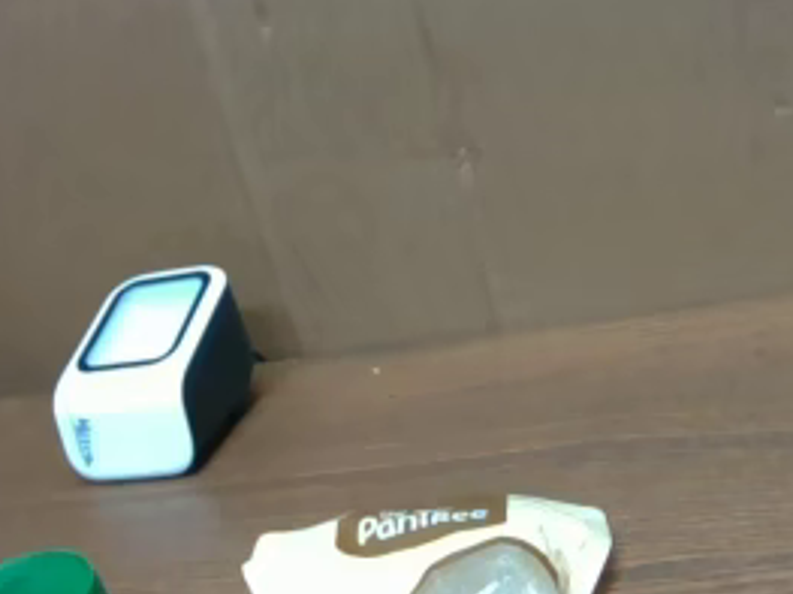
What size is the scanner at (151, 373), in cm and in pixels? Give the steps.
Actual span ≈ 11.9 cm
Edge pixels: (58, 381), (254, 366)
Span in the image = √((254 - 58)² + (381 - 366)²) = 197 px
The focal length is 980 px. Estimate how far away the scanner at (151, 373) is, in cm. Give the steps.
Depth = focal length × actual span / span in the image = 980 × 11.9 / 197 = 59.2 cm
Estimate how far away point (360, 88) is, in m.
0.606
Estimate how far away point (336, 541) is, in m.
0.387
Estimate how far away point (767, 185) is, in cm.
58.2
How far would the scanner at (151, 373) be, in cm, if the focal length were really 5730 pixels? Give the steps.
Depth = focal length × actual span / span in the image = 5730 × 11.9 / 197 = 346.1 cm
